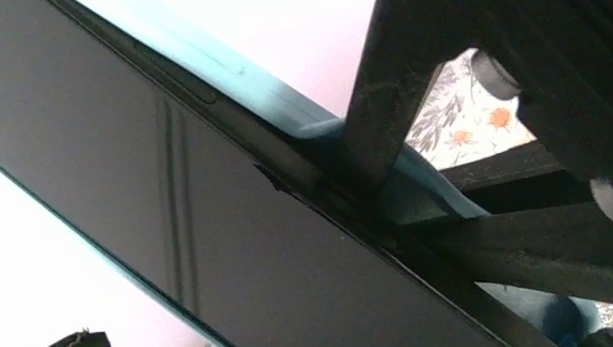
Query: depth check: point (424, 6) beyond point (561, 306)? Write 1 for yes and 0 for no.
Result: 0
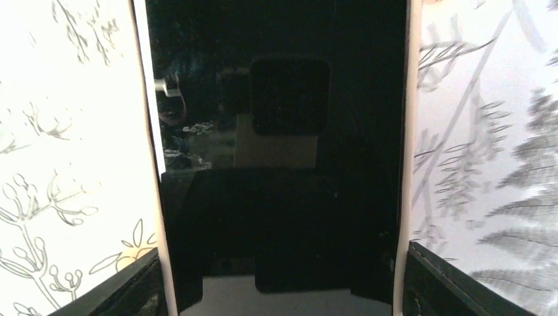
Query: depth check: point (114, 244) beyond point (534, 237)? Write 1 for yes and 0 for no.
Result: 0
